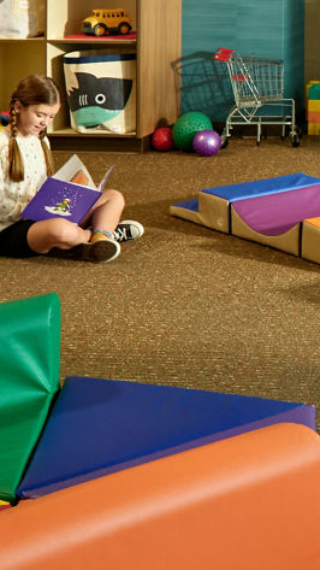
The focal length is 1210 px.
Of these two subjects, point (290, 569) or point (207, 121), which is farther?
point (207, 121)

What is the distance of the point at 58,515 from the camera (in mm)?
1988

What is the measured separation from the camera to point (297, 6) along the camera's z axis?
9103 millimetres

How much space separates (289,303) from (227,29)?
15.1ft

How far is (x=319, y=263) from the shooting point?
4966 millimetres

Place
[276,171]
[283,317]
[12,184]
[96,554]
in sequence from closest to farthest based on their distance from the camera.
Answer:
[96,554] → [283,317] → [12,184] → [276,171]

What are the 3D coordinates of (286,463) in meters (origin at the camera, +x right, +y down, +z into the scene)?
(0.23, 0.32, 2.29)

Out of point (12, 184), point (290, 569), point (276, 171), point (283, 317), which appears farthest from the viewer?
point (276, 171)

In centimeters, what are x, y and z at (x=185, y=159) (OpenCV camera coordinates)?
(17, -79, 764)

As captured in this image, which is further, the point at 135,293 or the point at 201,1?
the point at 201,1

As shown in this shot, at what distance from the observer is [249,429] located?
252cm

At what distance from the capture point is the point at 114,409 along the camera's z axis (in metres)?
2.81

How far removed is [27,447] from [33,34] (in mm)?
5524

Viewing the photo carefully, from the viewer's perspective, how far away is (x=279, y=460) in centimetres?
228

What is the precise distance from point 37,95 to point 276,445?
276 cm

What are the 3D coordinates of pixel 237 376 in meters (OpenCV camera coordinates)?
(0.22, 0.26, 3.51)

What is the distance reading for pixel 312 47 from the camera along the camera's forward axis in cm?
938

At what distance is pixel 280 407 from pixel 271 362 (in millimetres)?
890

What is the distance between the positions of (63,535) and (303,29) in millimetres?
7849

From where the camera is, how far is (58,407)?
2854 mm

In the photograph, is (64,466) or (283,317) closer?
(64,466)

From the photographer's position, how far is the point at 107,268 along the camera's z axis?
4885mm

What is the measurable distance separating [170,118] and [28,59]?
3.55 ft
